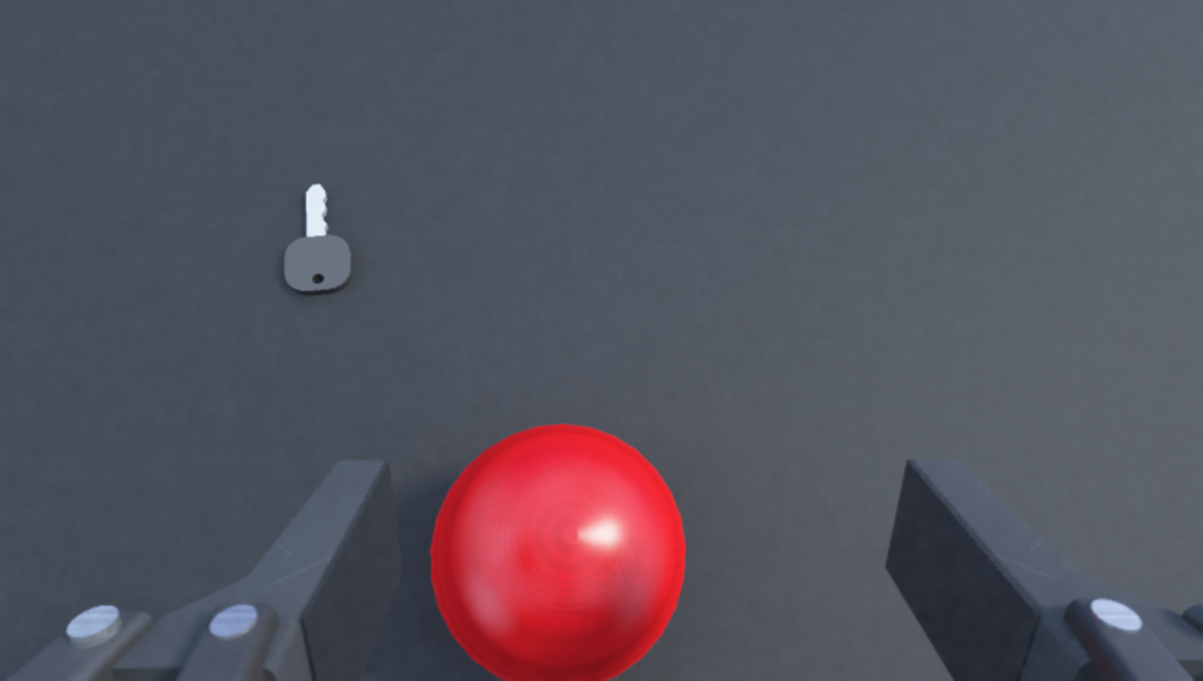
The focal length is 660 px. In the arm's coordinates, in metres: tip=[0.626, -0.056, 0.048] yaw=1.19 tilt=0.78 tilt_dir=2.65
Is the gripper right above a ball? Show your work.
Ball: pixel (558, 556)
Spot straight below the gripper: (614, 541)
Gap right in the picture ≈ -0.012 m
Gap up in the picture ≈ -0.004 m
Picture right, in the arm's axes = (cos(yaw), sin(yaw)) = (cos(1.19), sin(1.19)) = (0.372, 0.928)
Picture up, in the arm's axes = (-sin(yaw), cos(yaw)) = (-0.928, 0.372)
Move = gap right · picture right + gap up · picture up = -0.012 · (0.372, 0.928) + (-0.004) · (-0.928, 0.372) = (-0.001, -0.013) m
Target = tip + move = (0.626, -0.056) + (-0.001, -0.013) = (0.625, -0.069) m
Distance to move = √((-0.001)² + (-0.013)²) = 0.013 m
Lined up (within 0.02 m)? 0.013 < 0.02, so yes
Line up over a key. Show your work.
Key: pixel (318, 253)
Spot straight below the gripper: (614, 541)
Gap right in the picture ≈ -0.095 m
Gap up in the picture ≈ 0.104 m
Picture right, in the arm's axes = (cos(yaw), sin(yaw)) = (cos(1.19), sin(1.19)) = (0.372, 0.928)
Picture up, in the arm's axes = (-sin(yaw), cos(yaw)) = (-0.928, 0.372)
Move = gap right · picture right + gap up · picture up = -0.095 · (0.372, 0.928) + 0.104 · (-0.928, 0.372) = (-0.132, -0.049) m
Target = tip + move = (0.626, -0.056) + (-0.132, -0.049) = (0.494, -0.105) m
Distance to move = √((-0.132)² + (-0.049)²) = 0.141 m
Lined up before moving (within 0.02 m)? 0.141 ≥ 0.02, so no
